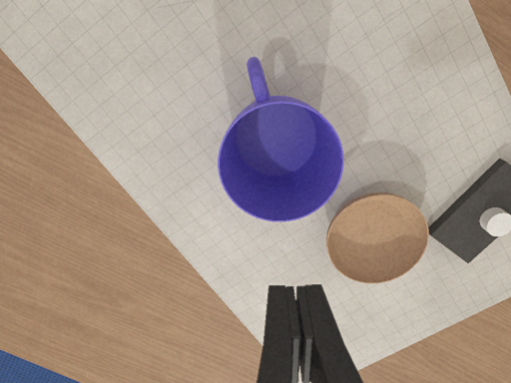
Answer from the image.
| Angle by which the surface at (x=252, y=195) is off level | 86 deg |
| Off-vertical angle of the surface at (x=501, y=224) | 90 deg |
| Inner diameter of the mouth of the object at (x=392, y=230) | 9.0 cm |
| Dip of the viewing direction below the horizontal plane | 68 deg |
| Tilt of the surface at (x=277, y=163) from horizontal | 0 deg |
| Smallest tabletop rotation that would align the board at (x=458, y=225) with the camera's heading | 35 deg |
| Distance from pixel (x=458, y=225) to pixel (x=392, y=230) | 6.0 cm |
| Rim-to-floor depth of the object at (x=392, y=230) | 2.2 cm |
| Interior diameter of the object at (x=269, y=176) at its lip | 8.5 cm |
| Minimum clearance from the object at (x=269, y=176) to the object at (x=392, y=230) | 4.4 cm |
